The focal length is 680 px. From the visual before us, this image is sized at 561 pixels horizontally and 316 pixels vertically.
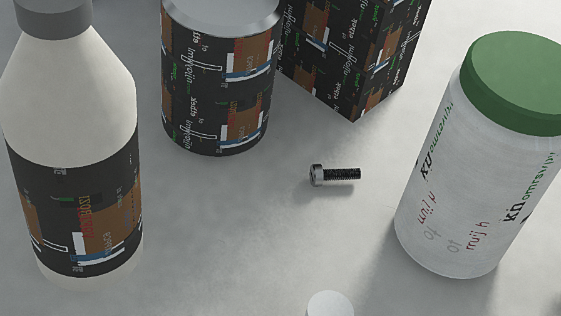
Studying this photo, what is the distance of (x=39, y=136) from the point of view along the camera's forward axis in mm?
288

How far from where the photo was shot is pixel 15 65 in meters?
0.284

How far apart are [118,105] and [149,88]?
0.655 ft

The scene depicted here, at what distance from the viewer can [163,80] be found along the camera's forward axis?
1.421 ft

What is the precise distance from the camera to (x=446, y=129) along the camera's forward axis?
0.352m

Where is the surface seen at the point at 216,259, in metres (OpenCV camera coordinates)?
(-0.038, 0.061, 0.406)

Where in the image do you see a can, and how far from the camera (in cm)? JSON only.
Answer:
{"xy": [218, 72], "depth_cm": 39.8}

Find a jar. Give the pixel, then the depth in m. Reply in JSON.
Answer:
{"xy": [484, 156], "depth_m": 0.337}

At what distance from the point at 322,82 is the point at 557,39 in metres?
0.243

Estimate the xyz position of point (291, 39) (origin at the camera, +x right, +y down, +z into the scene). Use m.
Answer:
(0.008, -0.086, 0.497)

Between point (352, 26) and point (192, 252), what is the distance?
7.08 inches

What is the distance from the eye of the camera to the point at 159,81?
50.2 centimetres

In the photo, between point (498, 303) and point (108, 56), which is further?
point (498, 303)

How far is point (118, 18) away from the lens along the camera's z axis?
0.545m

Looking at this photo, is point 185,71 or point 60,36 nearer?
point 60,36

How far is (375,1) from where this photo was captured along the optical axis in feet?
1.392

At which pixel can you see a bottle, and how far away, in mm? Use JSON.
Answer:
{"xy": [73, 145], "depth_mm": 293}

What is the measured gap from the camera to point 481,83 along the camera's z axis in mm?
324

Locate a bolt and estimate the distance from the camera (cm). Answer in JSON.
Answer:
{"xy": [331, 174], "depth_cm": 44.8}

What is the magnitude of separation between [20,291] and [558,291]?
31.9 centimetres

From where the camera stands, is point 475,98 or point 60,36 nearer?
point 60,36
